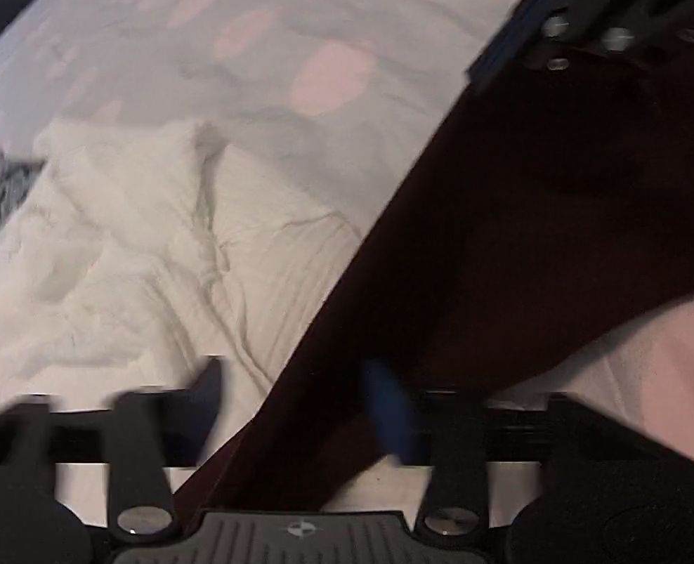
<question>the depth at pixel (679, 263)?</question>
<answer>210 mm</answer>
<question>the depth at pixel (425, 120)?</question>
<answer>318 mm</answer>
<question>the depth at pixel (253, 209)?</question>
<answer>291 mm</answer>
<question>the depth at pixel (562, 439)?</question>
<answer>83 mm</answer>
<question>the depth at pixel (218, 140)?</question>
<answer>369 mm</answer>
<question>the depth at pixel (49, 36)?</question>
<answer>826 mm</answer>
